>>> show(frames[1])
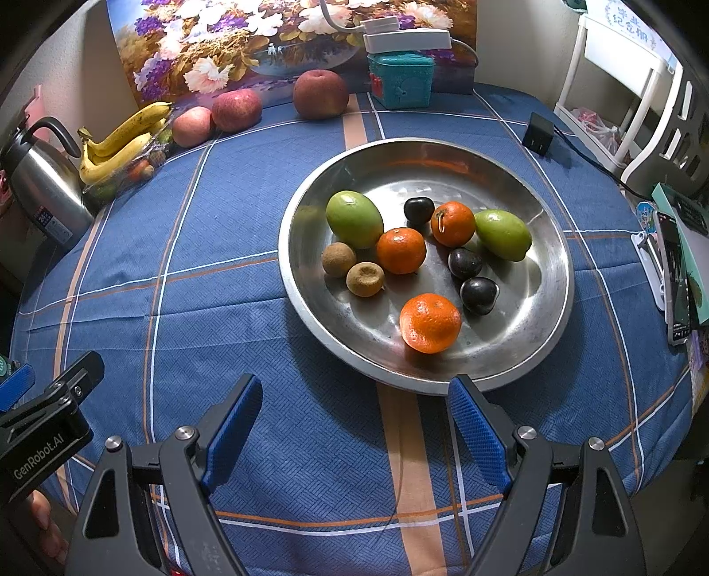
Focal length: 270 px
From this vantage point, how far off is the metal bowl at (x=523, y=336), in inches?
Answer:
roughly 6.7 inches
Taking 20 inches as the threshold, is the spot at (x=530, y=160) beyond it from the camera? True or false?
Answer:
false
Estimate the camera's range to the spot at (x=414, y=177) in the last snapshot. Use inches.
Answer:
roughly 9.7 inches
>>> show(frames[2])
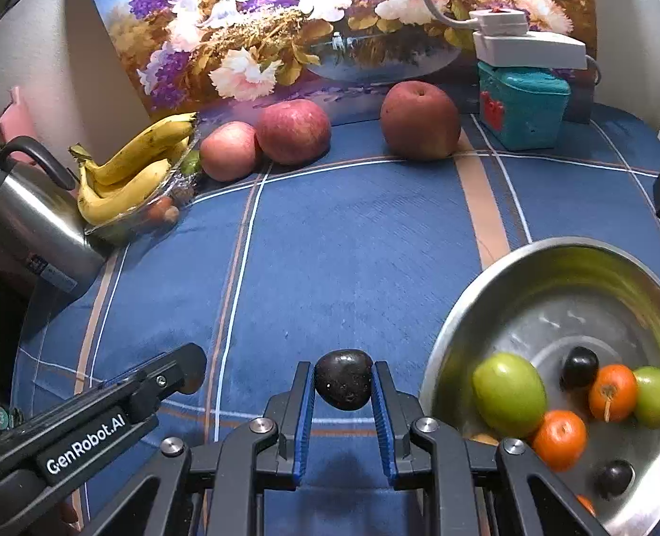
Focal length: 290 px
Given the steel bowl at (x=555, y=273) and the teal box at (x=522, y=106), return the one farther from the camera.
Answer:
the teal box
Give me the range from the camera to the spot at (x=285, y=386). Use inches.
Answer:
roughly 7.3 inches
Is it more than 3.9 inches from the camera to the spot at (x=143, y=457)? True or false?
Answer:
true
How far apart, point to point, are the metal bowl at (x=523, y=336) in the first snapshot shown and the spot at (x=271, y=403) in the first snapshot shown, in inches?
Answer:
roughly 7.4 inches
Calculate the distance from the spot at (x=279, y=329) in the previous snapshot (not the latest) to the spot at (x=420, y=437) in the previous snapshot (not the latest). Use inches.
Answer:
roughly 5.0 inches
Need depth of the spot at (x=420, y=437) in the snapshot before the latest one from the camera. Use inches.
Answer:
roughly 6.3 inches
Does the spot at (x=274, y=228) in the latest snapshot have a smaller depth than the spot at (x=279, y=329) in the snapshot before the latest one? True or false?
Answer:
false
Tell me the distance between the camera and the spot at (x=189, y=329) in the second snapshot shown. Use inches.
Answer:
roughly 9.1 inches
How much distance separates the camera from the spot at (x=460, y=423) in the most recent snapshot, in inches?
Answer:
roughly 5.5 inches
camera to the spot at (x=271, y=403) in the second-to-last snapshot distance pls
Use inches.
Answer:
roughly 6.9 inches
